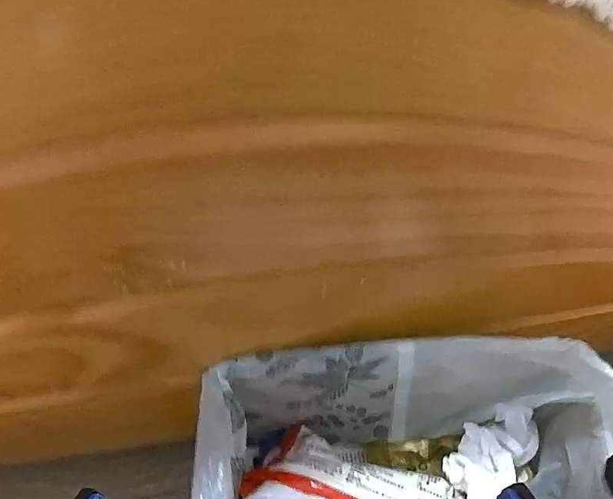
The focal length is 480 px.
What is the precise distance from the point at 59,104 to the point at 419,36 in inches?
4.00

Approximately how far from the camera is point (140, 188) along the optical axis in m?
0.148

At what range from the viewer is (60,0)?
93mm

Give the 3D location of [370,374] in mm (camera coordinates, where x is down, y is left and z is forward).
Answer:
(69, -36, 258)

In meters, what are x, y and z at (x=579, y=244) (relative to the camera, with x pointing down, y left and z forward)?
(-0.011, -0.154, 0.241)

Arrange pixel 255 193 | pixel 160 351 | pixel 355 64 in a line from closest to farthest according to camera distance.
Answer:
pixel 355 64
pixel 255 193
pixel 160 351

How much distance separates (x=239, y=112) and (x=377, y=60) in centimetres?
4.3

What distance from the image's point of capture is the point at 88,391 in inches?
9.32

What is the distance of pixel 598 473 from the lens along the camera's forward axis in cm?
24.8

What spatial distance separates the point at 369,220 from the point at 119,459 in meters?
0.335

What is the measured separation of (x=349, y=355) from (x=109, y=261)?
0.446 feet

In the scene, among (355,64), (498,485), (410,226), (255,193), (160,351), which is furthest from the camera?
(498,485)

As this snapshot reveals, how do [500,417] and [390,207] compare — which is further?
[500,417]

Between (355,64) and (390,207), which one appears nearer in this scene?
(355,64)

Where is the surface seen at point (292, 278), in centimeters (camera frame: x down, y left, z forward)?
(1.3, 0.6, 20.8)

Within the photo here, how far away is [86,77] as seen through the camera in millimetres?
113

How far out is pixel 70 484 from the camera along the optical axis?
35.7 centimetres

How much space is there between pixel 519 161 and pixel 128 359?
0.203 meters

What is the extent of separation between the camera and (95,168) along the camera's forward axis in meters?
0.136

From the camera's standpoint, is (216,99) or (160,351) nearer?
(216,99)

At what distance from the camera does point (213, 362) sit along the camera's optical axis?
0.246 metres

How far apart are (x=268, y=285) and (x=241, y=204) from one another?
2.05 inches

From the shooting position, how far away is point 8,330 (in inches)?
7.03
